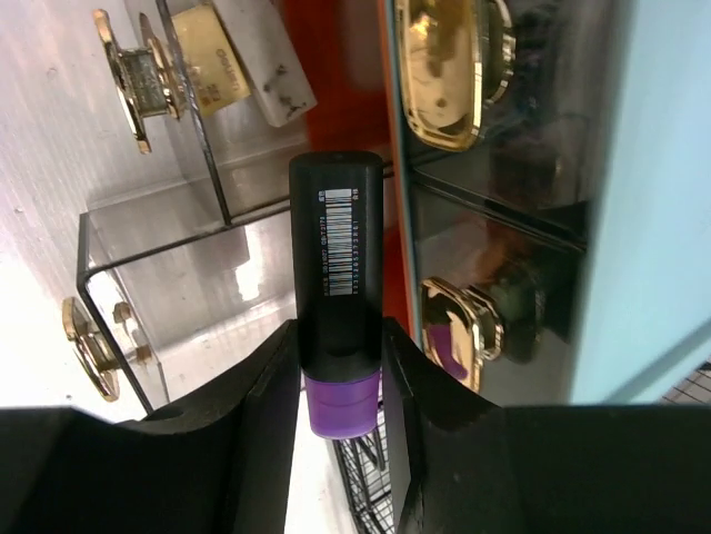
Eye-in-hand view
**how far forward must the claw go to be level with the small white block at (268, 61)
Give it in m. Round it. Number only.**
0.08

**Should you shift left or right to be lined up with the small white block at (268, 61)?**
left

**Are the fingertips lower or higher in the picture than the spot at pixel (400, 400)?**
higher

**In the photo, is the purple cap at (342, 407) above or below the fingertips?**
below

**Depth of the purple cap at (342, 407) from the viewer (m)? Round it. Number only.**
0.14

